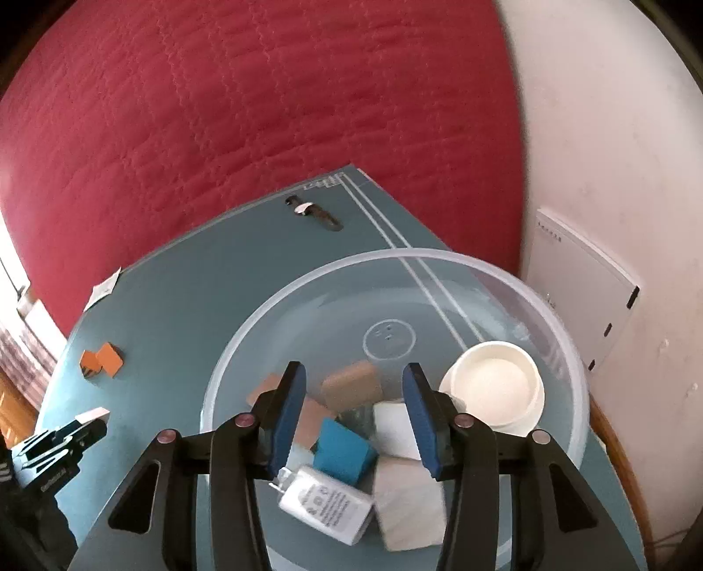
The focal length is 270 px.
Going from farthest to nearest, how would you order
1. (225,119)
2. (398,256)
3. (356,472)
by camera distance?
(225,119), (398,256), (356,472)

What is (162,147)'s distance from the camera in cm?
41.2

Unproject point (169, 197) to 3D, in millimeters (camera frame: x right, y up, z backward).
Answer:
(-416, 231, -485)

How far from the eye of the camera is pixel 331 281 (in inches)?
8.46

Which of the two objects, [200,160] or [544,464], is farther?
[200,160]

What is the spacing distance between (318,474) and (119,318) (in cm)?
45.4

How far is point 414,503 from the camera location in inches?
3.62

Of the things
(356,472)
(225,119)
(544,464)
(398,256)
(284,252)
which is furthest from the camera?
(225,119)

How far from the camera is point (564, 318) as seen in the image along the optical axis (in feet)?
2.148

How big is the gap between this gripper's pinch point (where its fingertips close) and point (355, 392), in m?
0.024

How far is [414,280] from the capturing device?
21.2 cm

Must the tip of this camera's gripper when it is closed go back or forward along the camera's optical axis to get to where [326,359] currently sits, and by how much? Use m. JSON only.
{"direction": "forward", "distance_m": 0.064}

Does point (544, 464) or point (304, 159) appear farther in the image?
point (304, 159)

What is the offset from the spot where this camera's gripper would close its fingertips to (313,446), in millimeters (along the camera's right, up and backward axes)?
(-23, -46, -6)

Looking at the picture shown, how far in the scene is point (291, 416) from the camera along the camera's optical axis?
0.304 feet

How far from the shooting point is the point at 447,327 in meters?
0.188

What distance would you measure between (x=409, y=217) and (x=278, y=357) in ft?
0.728

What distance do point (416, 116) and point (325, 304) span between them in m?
0.519

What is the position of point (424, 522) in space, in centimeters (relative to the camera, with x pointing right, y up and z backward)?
(3.3, -10.1, -8.9)

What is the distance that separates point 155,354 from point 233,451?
0.269m

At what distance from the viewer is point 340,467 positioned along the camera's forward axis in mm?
122

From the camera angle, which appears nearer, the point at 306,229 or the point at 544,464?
the point at 544,464

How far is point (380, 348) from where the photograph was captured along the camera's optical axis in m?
0.188

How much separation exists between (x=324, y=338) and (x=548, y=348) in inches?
6.24

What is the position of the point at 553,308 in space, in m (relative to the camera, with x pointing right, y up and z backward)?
(0.648, -0.029, -0.700)

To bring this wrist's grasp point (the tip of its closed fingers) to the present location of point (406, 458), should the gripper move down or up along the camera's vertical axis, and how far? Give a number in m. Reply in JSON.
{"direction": "down", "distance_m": 0.042}

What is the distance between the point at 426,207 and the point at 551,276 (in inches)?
18.04
